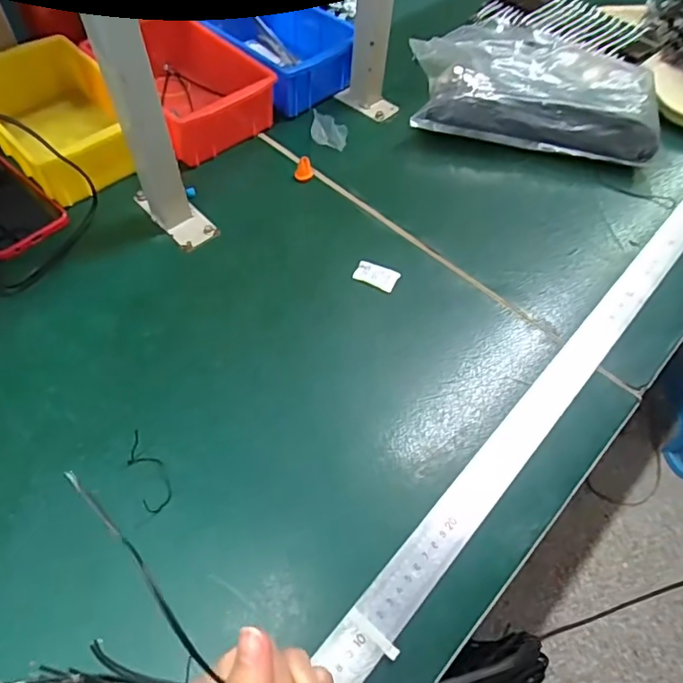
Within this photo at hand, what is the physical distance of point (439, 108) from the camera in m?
0.590

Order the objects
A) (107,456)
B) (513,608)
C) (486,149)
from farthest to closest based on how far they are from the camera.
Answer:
1. (513,608)
2. (486,149)
3. (107,456)

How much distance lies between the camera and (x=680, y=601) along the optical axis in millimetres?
1033

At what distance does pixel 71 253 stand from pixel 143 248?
2.61 inches

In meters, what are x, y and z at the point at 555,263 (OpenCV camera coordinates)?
(0.211, -0.077, 0.525)

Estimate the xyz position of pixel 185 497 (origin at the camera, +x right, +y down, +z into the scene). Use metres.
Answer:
(-0.114, 0.115, 0.389)

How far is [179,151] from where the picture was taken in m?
0.564

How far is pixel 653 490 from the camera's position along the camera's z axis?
46.32 inches

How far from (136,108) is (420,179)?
0.303 m

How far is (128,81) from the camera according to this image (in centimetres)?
40.3

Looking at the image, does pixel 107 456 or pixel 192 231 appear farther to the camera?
pixel 192 231

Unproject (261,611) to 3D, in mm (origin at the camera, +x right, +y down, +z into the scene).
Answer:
(-53, 179, 351)

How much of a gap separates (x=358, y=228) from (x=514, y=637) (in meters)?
0.411

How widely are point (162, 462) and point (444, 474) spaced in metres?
0.213

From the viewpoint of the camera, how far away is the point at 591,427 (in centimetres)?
43.2

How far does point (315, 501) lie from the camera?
0.391m

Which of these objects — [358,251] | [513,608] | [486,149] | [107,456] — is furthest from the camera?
[513,608]

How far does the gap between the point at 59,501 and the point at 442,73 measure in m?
0.596

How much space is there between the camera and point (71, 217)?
0.527 m

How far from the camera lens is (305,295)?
1.624ft

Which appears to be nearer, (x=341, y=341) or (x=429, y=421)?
(x=429, y=421)

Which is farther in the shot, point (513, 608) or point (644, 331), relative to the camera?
point (513, 608)

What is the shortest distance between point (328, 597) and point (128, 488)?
0.533ft
